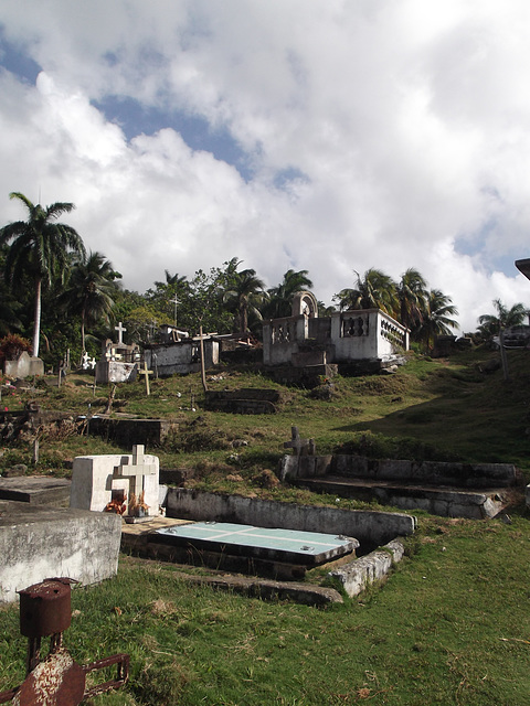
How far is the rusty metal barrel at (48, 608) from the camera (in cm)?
225.4
